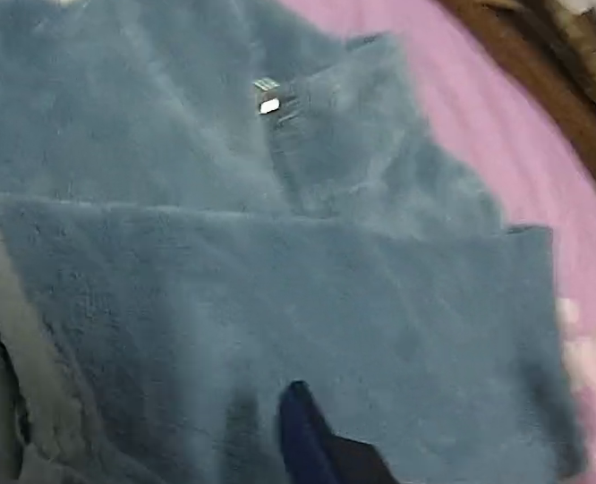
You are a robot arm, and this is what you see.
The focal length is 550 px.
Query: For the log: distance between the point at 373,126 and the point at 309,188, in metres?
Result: roughly 0.056m
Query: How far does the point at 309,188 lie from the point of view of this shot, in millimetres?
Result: That's 212mm.
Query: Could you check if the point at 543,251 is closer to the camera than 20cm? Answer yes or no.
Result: no
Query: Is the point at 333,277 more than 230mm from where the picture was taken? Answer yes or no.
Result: no
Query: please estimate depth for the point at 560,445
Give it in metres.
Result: It's roughly 0.231m from the lens.
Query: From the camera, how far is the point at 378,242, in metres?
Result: Looks like 0.195m.
